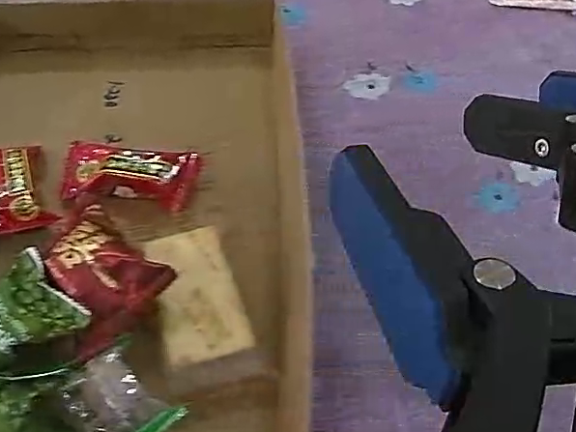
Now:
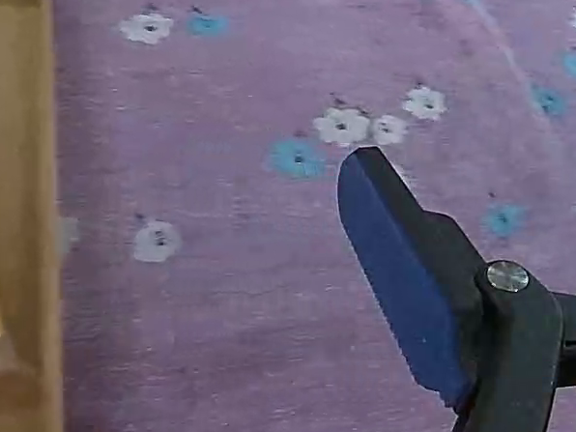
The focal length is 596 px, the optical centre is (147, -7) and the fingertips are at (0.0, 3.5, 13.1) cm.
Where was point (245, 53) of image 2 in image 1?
[454, 106]
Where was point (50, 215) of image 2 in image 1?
[297, 247]
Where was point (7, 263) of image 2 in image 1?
[255, 287]
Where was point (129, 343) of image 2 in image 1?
[361, 353]
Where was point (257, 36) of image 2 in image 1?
[463, 90]
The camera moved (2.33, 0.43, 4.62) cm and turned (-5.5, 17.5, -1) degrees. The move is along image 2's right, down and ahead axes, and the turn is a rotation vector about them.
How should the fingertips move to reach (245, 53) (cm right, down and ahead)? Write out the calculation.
In image 1: (454, 106)
Lens distortion: too large to triangulate
Depth ≈ 29.7 cm
Right of the camera ≈ 5.0 cm
Down from the camera ≈ 3.1 cm
From the fingertips = (right, down, depth) - fingertips = (5.0, 3.1, 29.7) - (0.0, 3.5, 13.1) = (5.0, -0.4, 16.6) cm
Would the fingertips close on that exact spot? no
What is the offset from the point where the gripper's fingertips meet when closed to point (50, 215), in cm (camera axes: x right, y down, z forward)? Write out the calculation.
In image 1: (297, 247)
Lens distortion: too large to triangulate
Depth ≈ 18.2 cm
Right of the camera ≈ -3.1 cm
Down from the camera ≈ 7.2 cm
From the fingertips = (right, down, depth) - fingertips = (-3.1, 7.2, 18.2) - (0.0, 3.5, 13.1) = (-3.1, 3.7, 5.1) cm
Would the fingertips close on that exact spot? no
